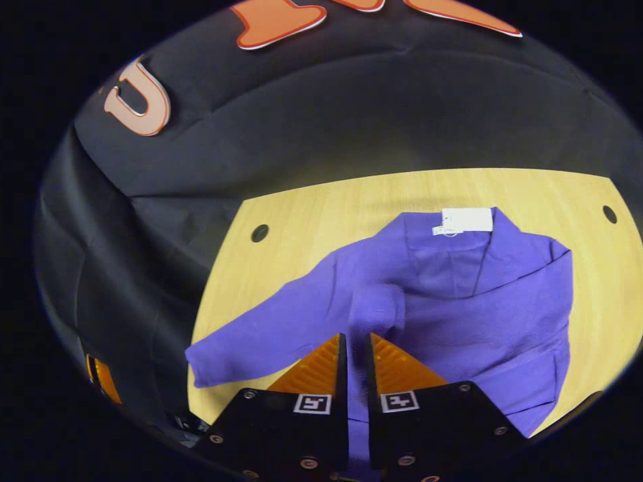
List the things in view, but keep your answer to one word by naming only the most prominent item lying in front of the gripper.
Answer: Garment
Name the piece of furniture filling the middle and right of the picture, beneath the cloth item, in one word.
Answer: Table
Give the depth of the table seen at [332, 201] relative to the camera. [centimetres] Format: JSON
Answer: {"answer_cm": 47.9}
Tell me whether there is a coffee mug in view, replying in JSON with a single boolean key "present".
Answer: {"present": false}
is the purple garment seen at [486, 301] nearer to camera compared to pixel [234, 220]
Format: JSON
Answer: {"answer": true}
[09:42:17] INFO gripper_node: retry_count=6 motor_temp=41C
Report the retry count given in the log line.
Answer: 6 retries
